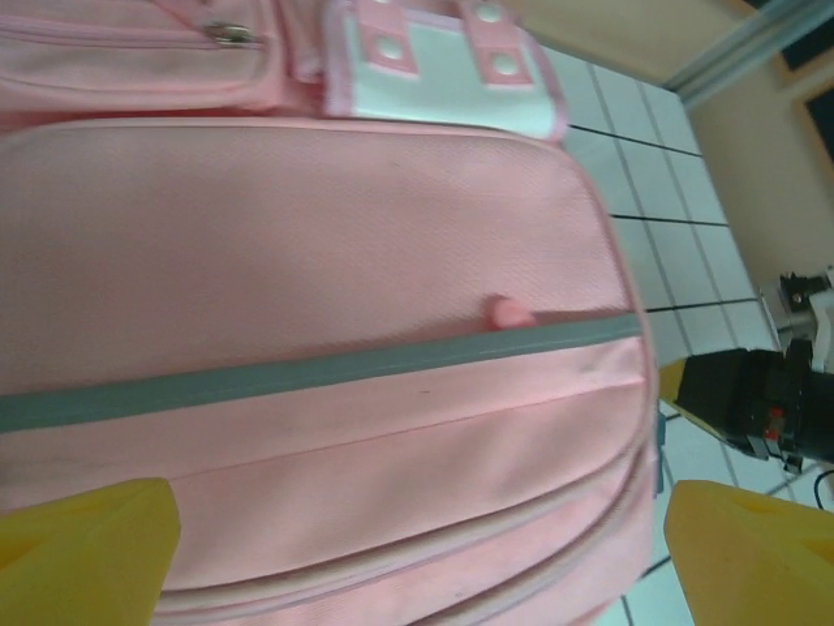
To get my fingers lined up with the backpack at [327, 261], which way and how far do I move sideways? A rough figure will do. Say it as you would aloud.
three centimetres left
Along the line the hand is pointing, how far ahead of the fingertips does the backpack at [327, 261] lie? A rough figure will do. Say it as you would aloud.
nine centimetres
